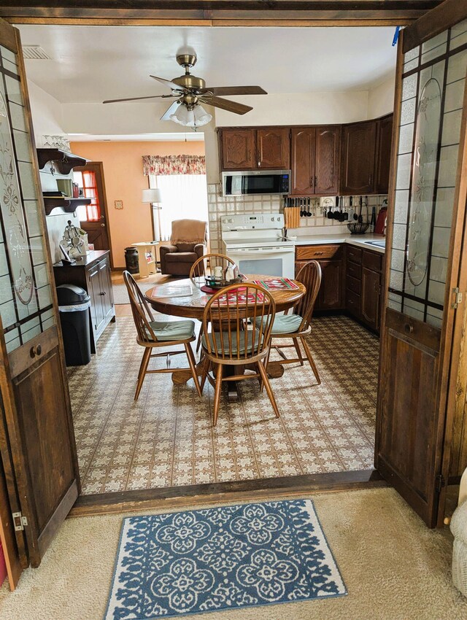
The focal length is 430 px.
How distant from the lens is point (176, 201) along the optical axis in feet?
29.7

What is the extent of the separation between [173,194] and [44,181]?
16.0 feet

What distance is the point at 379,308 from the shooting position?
4258 mm

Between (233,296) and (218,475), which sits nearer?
(218,475)

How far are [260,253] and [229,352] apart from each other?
252cm

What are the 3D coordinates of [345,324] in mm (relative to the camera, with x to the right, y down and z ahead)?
(1304, 174, 5016)

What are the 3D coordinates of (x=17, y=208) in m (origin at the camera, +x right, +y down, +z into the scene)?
(-0.85, -0.40, 1.70)

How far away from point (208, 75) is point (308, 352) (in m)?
2.96

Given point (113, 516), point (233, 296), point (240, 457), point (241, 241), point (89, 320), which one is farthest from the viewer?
point (241, 241)

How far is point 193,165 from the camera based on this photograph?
8.83 metres

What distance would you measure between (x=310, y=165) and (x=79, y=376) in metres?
3.61

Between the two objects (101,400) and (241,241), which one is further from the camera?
(241,241)

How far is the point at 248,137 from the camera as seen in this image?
204 inches

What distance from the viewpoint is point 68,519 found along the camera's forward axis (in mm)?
2021

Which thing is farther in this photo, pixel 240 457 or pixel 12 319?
pixel 240 457

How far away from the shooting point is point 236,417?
2945 mm

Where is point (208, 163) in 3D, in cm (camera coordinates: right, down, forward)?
(-33, -189, 557)

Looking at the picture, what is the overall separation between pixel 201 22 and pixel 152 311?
412 centimetres

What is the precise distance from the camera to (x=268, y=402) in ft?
10.3

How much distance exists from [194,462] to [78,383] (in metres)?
1.61

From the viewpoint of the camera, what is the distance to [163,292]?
3.28 meters

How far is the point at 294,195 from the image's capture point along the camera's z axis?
5328 mm

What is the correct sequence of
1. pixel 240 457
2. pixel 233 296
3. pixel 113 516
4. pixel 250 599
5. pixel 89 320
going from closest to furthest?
pixel 250 599, pixel 113 516, pixel 240 457, pixel 233 296, pixel 89 320
